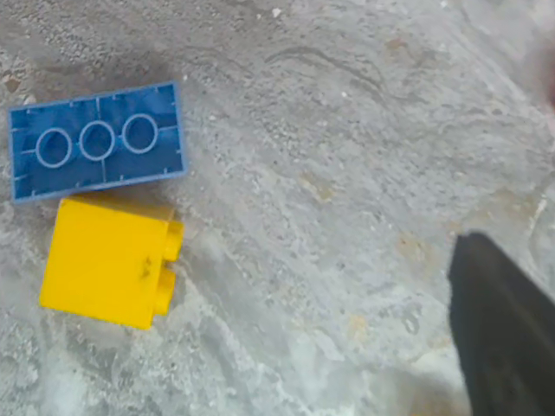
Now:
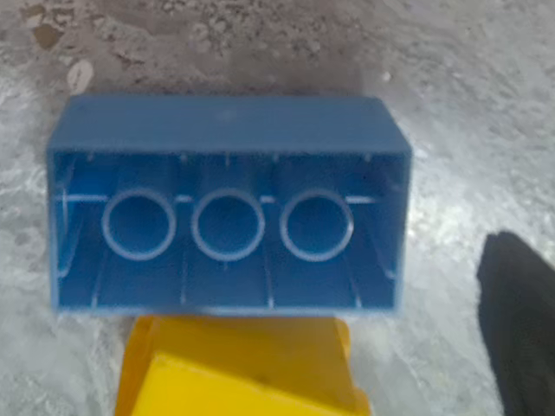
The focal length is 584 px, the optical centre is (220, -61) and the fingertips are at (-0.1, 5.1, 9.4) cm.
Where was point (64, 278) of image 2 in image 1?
[19, 181]
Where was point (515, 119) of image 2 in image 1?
[257, 89]
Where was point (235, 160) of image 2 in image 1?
[99, 109]
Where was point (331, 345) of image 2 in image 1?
[156, 207]
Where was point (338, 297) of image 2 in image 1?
[155, 170]
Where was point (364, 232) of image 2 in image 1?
[164, 133]
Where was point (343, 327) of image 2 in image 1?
[175, 216]
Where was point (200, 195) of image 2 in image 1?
[82, 126]
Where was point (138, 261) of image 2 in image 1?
[54, 168]
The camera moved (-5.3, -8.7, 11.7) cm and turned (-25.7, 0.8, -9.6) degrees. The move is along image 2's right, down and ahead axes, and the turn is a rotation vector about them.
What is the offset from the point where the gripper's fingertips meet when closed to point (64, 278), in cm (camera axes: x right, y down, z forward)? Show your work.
In image 1: (19, 181)
Lens distortion: small
With the camera's turn undone = (19, 181) rotated by (25.7, -0.8, 9.6) degrees = (9, -127)
Shift in y = -127 - 278 = -405 px
Pixels from centre = -127 - (-61) = -66 px
Depth = (focal length × move down - pixels from centre × move ahead) / shift = (584 × (-8.7) - (-66) × 11.7) / (-405) = (-5080.8 - (-772.2)) / (-405) = -4308.6 / (-405) = 10.6 cm
Right of the camera ≈ -2.8 cm
Down from the camera ≈ 5.8 cm
Offset = (right, down, depth) - fingertips = (-2.8, 5.8, 10.6) - (-0.1, 5.1, 9.4) = (-2.7, 0.7, 1.2) cm
Between the fingers? maybe
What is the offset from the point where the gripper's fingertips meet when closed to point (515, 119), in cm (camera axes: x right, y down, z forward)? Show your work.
In image 1: (257, 89)
Lens distortion: small
With the camera's turn undone = (257, 89) rotated by (25.7, -0.8, 9.6) degrees = (245, -173)
Shift in y = -173 - 119 = -292 px
Pixels from centre = -173 - (-61) = -112 px
Depth = (focal length × move down - pixels from centre × move ahead) / shift = (584 × (-8.7) - (-112) × 11.7) / (-292) = (-5080.8 - (-1310.4)) / (-292) = -3770.4 / (-292) = 12.9 cm
Right of the camera ≈ 6.6 cm
Down from the camera ≈ 3.7 cm
Offset = (right, down, depth) - fingertips = (6.6, 3.7, 12.9) - (-0.1, 5.1, 9.4) = (6.7, -1.4, 3.5) cm
Between the fingers? no
